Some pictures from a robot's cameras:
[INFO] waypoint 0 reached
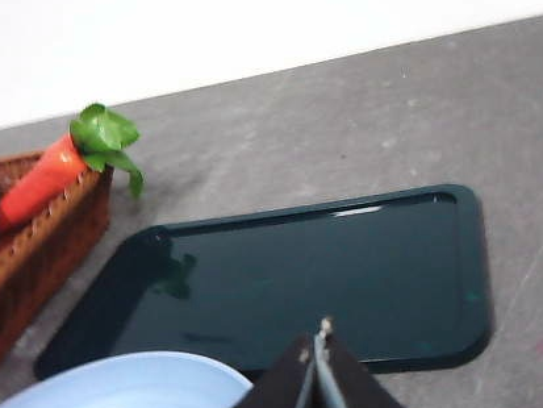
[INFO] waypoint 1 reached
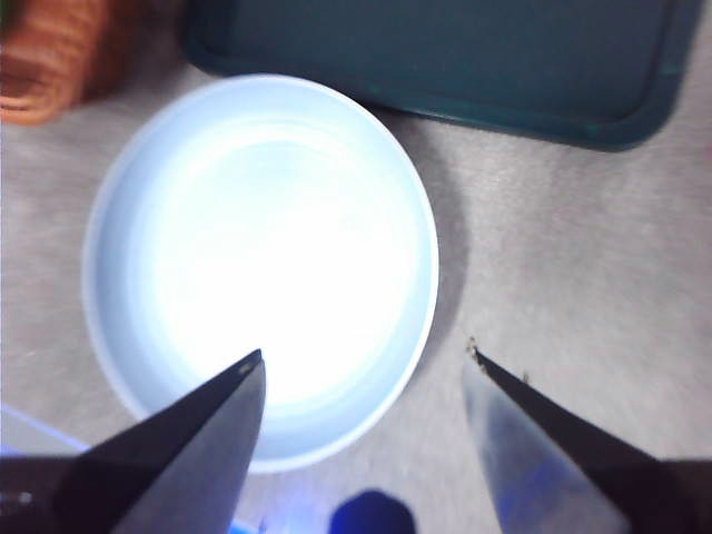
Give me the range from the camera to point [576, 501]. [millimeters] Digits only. 78
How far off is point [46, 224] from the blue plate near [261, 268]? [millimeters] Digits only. 158
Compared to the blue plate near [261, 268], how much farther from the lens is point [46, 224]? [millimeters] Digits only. 45
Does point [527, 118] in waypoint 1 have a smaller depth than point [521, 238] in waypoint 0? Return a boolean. True
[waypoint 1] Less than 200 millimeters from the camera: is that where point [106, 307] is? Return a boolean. False
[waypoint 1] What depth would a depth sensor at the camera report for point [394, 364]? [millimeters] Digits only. 259
